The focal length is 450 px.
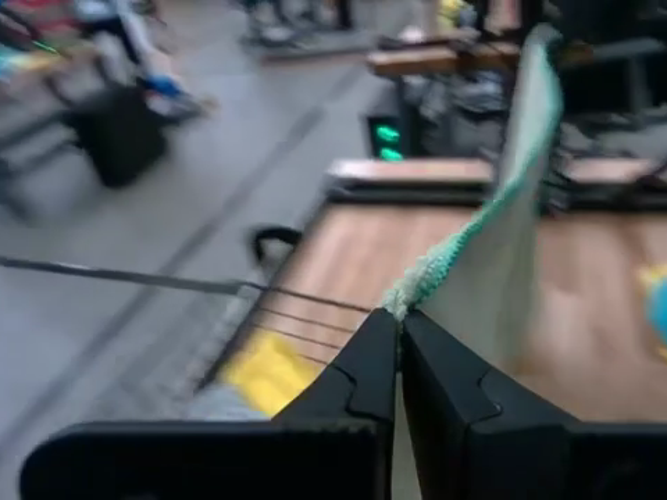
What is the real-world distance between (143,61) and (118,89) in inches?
42.86

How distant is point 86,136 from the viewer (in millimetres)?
3239

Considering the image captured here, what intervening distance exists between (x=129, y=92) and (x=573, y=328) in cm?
356.5

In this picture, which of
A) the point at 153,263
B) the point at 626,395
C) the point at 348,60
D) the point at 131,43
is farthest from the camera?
the point at 348,60

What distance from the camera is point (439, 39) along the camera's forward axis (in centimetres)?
160.2

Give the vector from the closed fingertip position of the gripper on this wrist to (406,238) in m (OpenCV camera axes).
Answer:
(0.107, -0.040, 0.648)

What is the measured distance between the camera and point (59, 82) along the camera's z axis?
11.681ft

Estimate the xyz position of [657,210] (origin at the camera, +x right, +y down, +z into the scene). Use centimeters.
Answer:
(51.4, -6.3, 67.5)

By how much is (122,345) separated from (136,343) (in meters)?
0.067

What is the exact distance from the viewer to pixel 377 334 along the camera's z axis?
0.286ft

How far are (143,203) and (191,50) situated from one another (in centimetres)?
331.4

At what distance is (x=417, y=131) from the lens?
206.8cm

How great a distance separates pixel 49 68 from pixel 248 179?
1.611 metres

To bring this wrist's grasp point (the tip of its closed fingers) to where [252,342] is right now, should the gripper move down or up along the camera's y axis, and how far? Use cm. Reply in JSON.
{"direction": "down", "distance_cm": 10.8}

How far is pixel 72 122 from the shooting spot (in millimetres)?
3198

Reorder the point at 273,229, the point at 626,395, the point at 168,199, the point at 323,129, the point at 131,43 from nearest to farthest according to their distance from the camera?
the point at 626,395 < the point at 273,229 < the point at 168,199 < the point at 323,129 < the point at 131,43

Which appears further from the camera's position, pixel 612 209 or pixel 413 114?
pixel 413 114

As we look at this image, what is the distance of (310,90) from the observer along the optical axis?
4.331 m

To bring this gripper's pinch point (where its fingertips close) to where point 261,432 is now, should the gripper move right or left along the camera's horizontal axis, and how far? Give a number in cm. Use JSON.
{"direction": "left", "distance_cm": 2.3}

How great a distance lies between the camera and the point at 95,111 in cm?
311.8

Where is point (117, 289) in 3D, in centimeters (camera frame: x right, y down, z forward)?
(-110.6, 20.4, 237.7)

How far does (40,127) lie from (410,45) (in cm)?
277.5

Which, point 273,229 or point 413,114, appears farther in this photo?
point 413,114

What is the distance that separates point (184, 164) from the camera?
11.507 ft

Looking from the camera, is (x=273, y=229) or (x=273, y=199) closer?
(x=273, y=229)

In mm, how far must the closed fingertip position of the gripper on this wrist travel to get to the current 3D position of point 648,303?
582

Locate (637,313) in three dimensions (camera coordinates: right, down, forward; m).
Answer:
(0.381, 0.079, 0.535)
